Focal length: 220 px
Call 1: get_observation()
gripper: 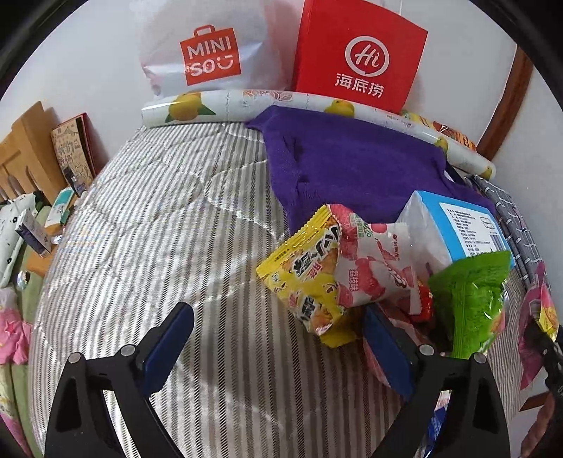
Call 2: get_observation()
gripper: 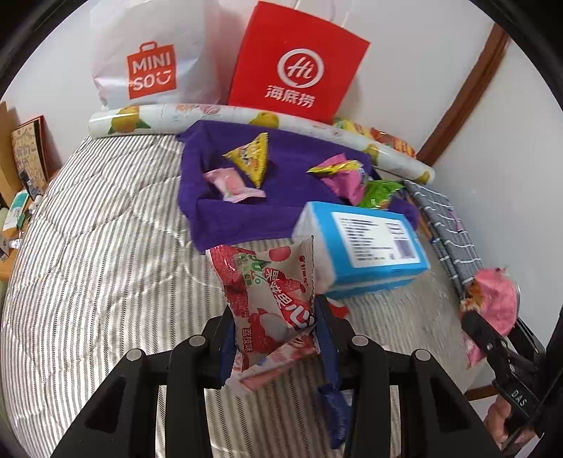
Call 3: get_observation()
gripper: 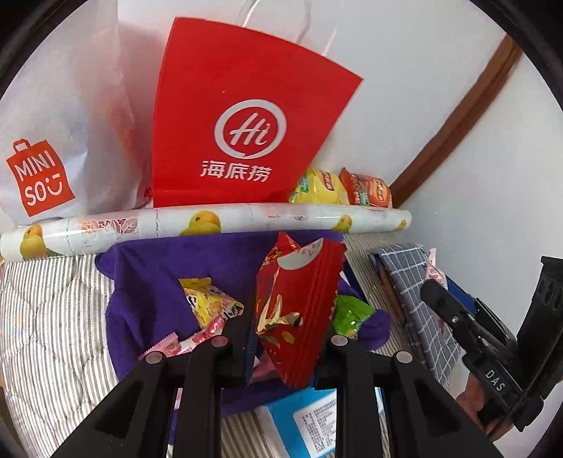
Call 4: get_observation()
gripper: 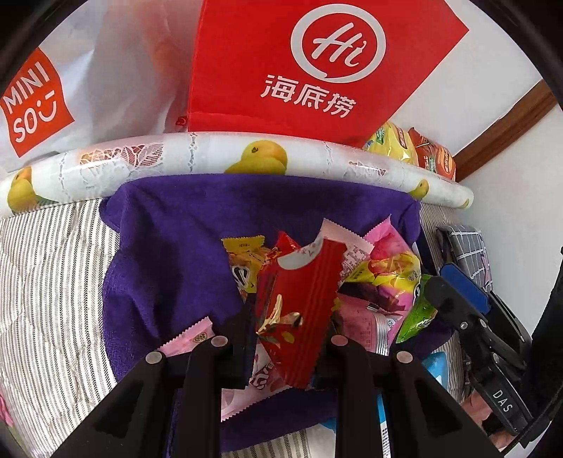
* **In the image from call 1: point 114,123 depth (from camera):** 39.6 cm
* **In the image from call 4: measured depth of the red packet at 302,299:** 6.9 cm
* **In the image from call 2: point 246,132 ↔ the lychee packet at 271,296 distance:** 31.6 cm
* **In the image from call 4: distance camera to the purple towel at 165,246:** 15.6 cm
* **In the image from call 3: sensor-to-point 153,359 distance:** 6.3 cm
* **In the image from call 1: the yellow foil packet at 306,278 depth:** 12.1 cm
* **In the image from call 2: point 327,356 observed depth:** 8.3 cm
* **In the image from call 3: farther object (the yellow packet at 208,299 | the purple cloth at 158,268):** the purple cloth
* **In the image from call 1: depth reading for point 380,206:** 18.1 cm
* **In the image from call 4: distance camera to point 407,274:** 16.8 cm
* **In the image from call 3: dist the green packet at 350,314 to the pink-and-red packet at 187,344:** 19.8 cm
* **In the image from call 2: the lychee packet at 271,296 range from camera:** 10.4 cm
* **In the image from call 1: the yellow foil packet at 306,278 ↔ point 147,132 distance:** 35.5 cm
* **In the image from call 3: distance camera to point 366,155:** 49.6 cm
